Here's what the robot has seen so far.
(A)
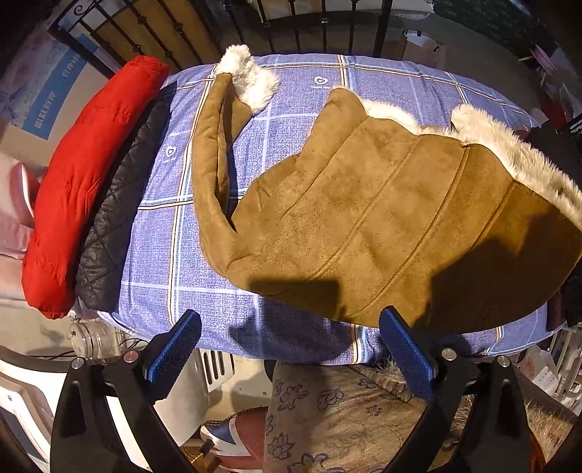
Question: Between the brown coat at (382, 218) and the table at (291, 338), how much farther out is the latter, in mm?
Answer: 103

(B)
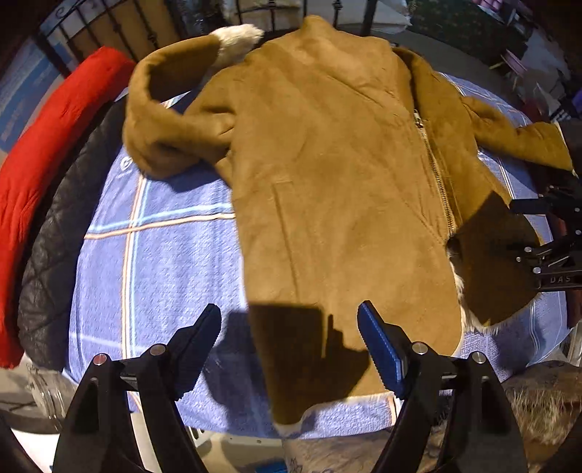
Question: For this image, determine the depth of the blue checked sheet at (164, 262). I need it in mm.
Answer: 242

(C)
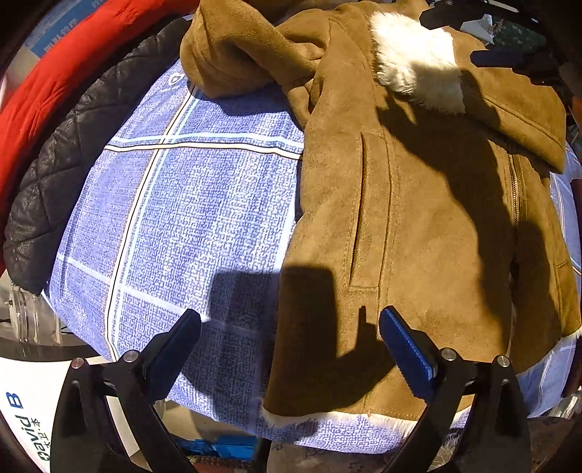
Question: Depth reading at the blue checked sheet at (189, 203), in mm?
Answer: 187

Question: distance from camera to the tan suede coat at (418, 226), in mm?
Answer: 149

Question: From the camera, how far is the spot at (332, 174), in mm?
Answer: 141

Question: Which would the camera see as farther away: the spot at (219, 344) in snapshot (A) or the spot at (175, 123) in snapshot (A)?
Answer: spot at (175, 123) in snapshot (A)

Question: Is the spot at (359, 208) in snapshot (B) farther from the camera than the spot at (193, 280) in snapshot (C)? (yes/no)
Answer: Yes.

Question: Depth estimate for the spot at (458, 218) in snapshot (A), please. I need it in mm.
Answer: 180

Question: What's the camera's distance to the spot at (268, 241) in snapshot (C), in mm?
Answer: 176

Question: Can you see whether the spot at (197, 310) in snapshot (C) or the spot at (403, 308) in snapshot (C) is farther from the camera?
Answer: spot at (197, 310) in snapshot (C)

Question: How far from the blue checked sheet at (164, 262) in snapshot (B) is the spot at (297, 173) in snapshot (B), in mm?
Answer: 188

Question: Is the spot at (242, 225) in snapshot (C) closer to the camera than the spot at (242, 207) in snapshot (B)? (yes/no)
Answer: Yes.

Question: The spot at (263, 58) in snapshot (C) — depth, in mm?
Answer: 131

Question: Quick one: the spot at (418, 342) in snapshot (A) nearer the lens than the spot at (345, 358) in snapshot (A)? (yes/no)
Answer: Yes.

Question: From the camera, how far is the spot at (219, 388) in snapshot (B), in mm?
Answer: 196

